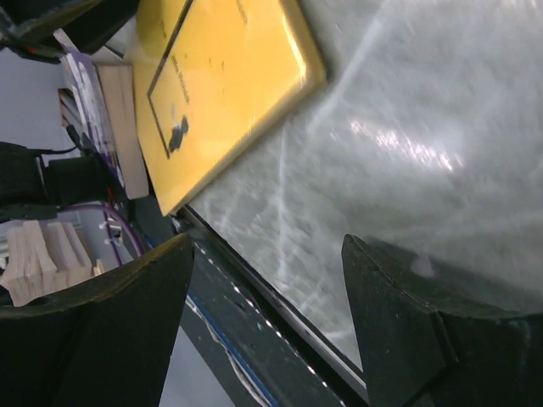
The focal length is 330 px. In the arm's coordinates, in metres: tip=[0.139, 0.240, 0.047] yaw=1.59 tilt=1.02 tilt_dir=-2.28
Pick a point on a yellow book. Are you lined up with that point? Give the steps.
Yellow book: pixel (223, 67)
Spot straight below the gripper: (322, 225)
Offset right in the image ≈ -0.059 m
Offset up in the image ≈ 0.080 m
Image right, in the arm's axes = (cos(yaw), sin(yaw)) = (cos(1.59), sin(1.59)) = (-0.019, 1.000)
Image up, in the arm's axes = (-sin(yaw), cos(yaw)) = (-1.000, -0.019)
Move = offset right × image right + offset up × image up = -0.059 × (-0.019, 1.000) + 0.080 × (-1.000, -0.019) = (-0.079, -0.061) m
New position = tip + move = (0.139, 0.240) + (-0.079, -0.061) = (0.060, 0.179) m
Length of the move = √((-0.079)² + (-0.061)²) = 0.100 m
Lined up (within 0.02 m)? 0.100 ≥ 0.02, so no
